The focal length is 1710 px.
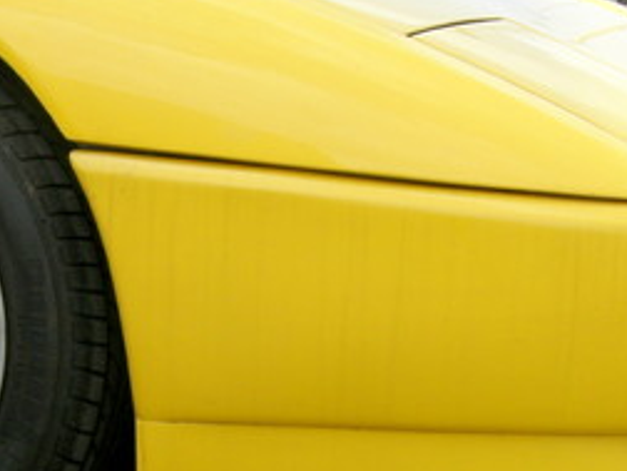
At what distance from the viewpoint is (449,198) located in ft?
6.79

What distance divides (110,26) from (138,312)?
1.17 ft

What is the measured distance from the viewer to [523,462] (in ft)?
7.14

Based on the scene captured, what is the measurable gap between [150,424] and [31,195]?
328 millimetres

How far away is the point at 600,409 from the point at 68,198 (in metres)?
0.72

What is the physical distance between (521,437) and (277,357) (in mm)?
327

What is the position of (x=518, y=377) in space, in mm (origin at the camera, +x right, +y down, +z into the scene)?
(252, 174, 2110)

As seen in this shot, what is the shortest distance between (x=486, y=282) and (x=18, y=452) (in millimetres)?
635

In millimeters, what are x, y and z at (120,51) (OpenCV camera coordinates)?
(-239, -228, 2126)

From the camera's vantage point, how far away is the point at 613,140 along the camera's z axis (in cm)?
212

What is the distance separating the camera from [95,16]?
214cm

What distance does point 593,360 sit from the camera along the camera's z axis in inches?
82.7

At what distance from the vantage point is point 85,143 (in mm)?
2134

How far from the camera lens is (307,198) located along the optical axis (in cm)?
208

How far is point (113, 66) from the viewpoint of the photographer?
2125mm

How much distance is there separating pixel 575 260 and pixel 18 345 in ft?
2.32

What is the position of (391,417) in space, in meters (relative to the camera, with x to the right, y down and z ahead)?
(0.10, 0.23, 2.14)

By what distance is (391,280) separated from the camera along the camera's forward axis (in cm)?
208
